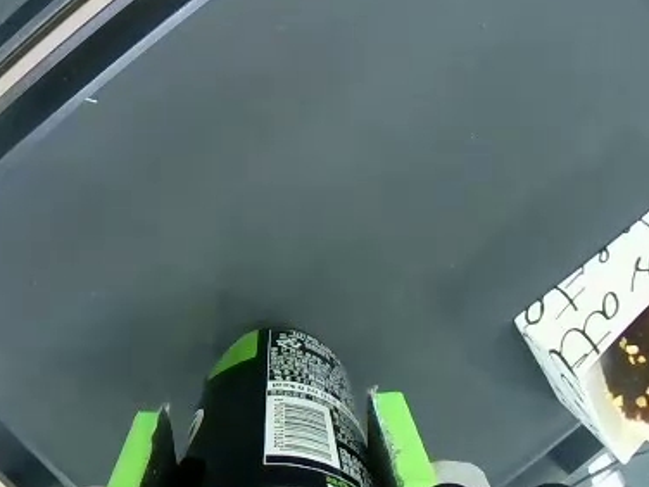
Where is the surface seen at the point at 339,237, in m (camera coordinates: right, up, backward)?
(0.005, 0.002, -0.223)

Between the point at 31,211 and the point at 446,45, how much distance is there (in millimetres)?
158

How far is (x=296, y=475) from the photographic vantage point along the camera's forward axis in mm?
113

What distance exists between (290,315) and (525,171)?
0.103 metres

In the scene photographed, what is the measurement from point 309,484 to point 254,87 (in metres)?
0.138

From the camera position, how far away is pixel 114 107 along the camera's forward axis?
0.654 feet

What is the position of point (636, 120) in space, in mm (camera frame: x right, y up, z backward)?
(128, 49, -231)

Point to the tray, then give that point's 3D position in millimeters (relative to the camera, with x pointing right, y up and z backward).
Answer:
(296,151), at (-9, 32, -213)

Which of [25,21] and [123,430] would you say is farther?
[123,430]

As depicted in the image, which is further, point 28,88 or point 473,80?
point 473,80

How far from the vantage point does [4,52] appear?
18.8 cm

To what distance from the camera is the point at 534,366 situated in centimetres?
25.1

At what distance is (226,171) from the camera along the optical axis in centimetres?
21.1

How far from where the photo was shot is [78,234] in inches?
8.16

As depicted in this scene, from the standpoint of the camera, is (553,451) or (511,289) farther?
(553,451)

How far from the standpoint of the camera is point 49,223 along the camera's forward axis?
20.5cm

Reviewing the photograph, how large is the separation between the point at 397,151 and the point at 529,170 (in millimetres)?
53

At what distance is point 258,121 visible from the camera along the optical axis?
8.22 inches
